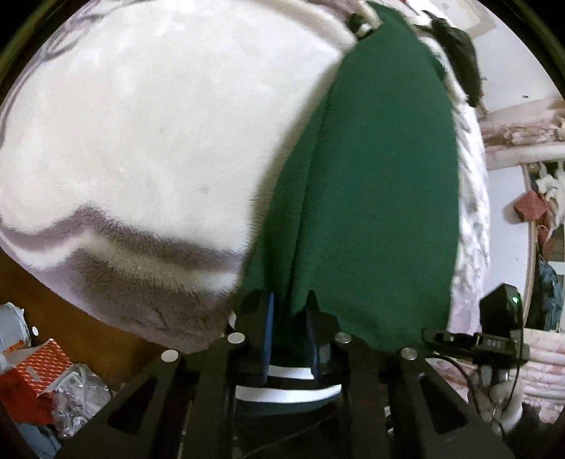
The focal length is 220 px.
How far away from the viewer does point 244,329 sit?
0.083m

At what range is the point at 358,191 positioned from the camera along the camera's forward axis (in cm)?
15.7

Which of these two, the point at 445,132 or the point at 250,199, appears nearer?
the point at 250,199

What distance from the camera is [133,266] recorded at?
0.422ft

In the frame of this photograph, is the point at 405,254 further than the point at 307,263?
Yes

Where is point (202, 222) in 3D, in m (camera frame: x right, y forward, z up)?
(-0.056, 0.144, 0.011)

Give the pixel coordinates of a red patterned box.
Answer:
[39, 374]

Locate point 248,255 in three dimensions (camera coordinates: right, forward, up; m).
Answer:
(-0.025, 0.160, -0.012)

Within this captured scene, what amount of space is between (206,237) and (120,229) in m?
0.066

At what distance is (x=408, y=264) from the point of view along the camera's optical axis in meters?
0.187

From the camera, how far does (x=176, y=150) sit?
0.436 feet

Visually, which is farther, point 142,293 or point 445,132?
point 445,132

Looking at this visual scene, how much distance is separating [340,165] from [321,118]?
39 millimetres

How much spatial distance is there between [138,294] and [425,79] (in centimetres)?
45.8

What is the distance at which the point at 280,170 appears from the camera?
160 mm

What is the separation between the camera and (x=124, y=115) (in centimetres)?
11.4

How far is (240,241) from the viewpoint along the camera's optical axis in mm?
156

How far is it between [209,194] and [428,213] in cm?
22.0
